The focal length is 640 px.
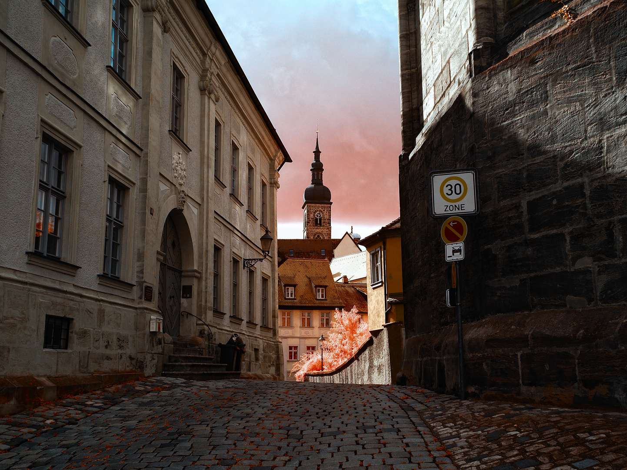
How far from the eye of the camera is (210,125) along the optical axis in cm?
1776

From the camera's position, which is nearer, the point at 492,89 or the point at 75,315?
the point at 492,89

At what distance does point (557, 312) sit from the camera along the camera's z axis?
6.42 meters

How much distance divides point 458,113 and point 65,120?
5949 mm

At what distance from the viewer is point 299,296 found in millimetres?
59689

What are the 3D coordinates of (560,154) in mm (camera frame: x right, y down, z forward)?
(2618, -853, 6711)

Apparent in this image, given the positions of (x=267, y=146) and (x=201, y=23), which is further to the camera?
(x=267, y=146)

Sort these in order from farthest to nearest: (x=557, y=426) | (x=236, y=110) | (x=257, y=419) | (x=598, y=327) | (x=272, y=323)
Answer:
1. (x=272, y=323)
2. (x=236, y=110)
3. (x=257, y=419)
4. (x=598, y=327)
5. (x=557, y=426)

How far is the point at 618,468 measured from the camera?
385 centimetres

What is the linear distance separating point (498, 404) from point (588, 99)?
326 centimetres

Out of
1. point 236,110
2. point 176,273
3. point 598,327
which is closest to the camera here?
point 598,327

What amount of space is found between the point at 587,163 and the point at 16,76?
727cm

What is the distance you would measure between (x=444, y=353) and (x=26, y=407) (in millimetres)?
5338

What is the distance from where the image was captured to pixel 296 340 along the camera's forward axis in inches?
2329

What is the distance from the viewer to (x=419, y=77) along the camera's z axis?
12.3 m

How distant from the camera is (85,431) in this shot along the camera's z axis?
7.10 metres

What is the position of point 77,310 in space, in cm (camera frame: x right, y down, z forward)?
(-363, 117, 985)

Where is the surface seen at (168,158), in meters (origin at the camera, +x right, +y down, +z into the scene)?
(-3.27, -1.73, 14.47)

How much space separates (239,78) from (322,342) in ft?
98.9

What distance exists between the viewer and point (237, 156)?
849 inches

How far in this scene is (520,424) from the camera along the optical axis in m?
5.26

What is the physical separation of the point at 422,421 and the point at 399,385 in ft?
16.2

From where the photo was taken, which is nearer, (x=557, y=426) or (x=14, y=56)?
(x=557, y=426)
